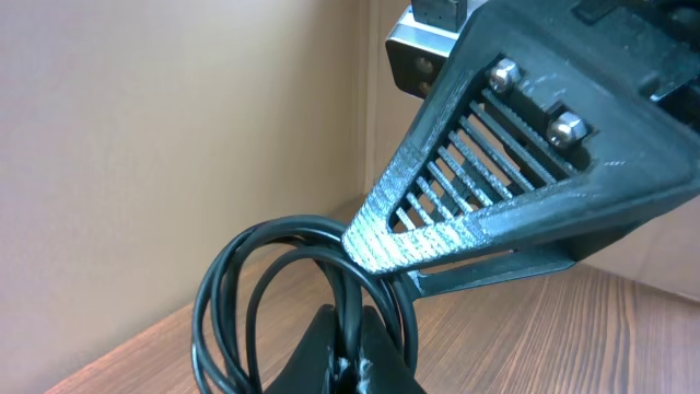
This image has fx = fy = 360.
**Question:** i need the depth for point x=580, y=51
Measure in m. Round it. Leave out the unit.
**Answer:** 0.08

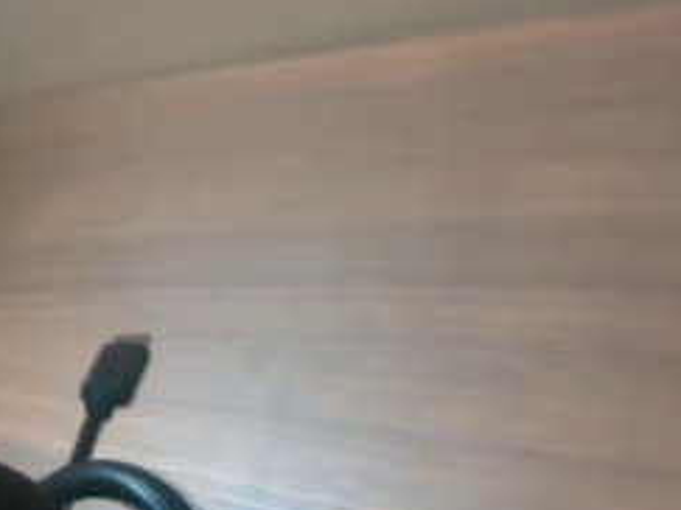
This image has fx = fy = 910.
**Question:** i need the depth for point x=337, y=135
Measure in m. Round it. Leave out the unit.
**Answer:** 0.68

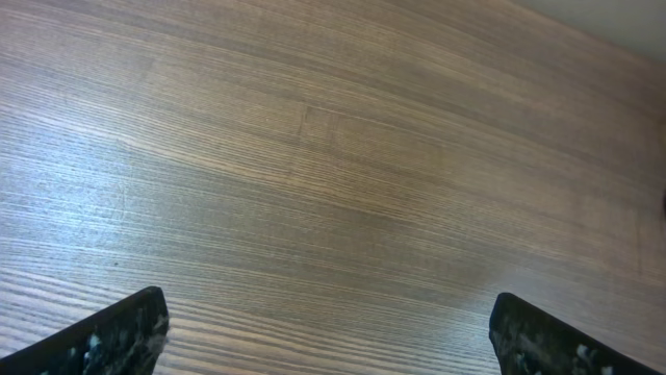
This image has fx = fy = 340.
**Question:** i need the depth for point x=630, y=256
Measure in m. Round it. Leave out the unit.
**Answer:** 0.45

